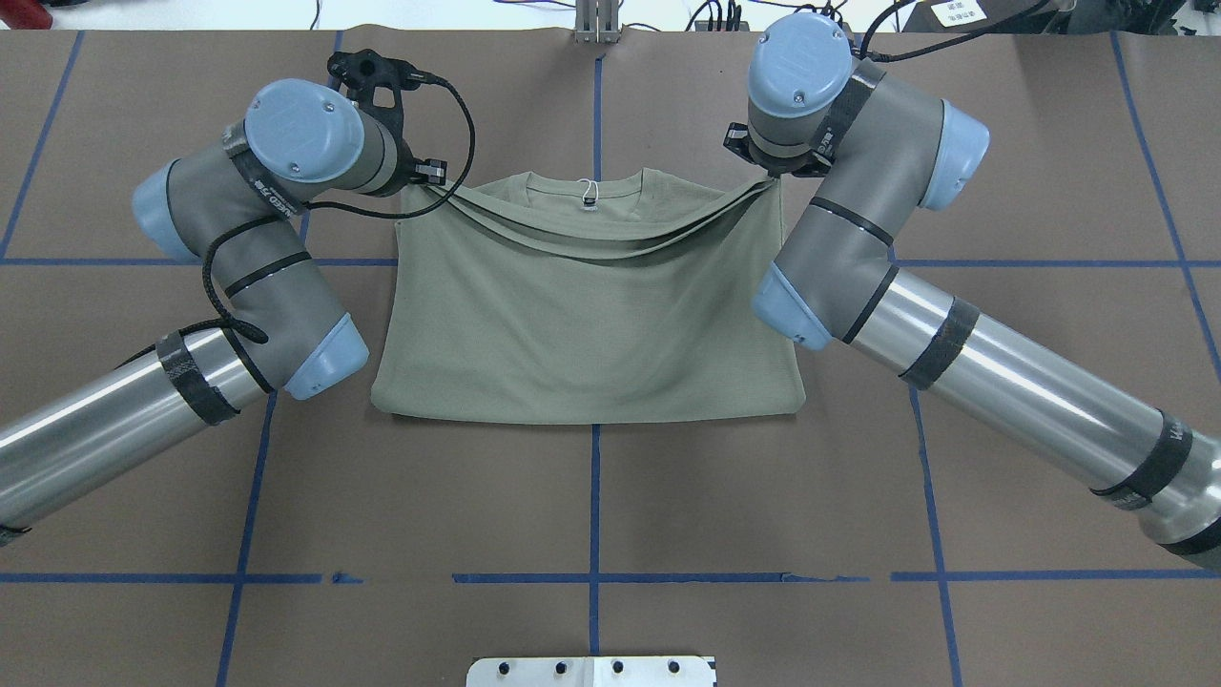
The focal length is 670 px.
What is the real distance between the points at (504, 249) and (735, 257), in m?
0.307
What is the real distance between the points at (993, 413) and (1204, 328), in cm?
60.3
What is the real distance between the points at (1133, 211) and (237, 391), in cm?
113.2
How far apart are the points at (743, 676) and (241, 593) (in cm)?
56.2
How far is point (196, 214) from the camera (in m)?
0.532
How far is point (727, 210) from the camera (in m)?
0.869
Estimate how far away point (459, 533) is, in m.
0.773
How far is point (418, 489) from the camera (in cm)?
79.2
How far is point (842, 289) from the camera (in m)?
0.531
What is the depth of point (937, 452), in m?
0.814
